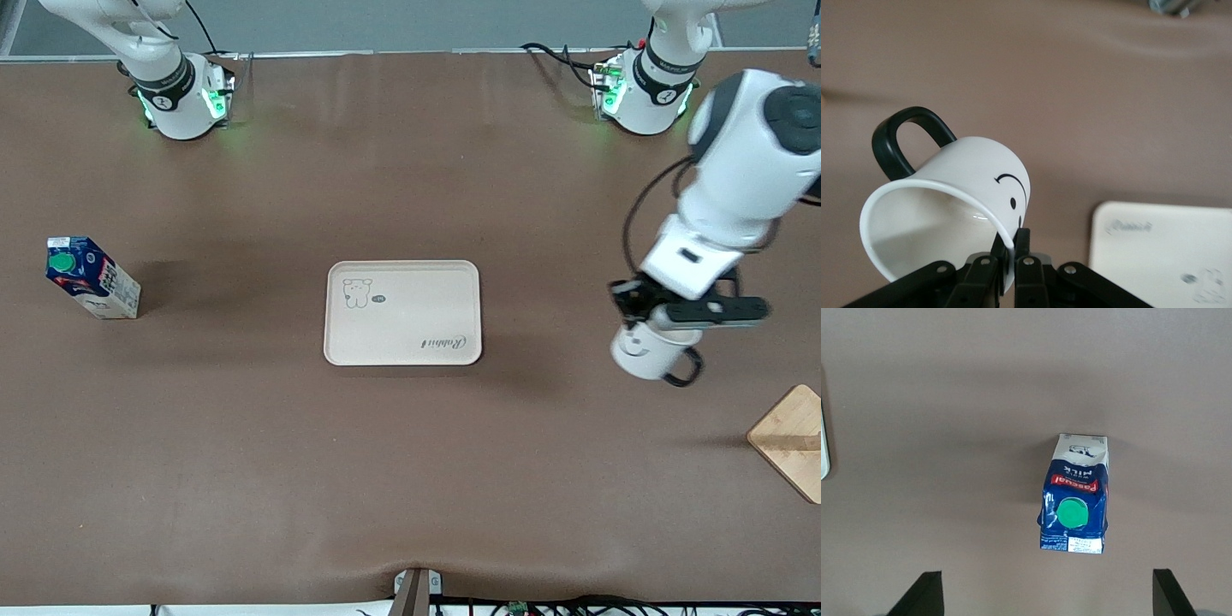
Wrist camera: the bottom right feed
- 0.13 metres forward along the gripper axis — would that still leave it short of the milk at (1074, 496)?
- Yes.
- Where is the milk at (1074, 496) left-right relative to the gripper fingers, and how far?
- About 1.6 centimetres right, I think.
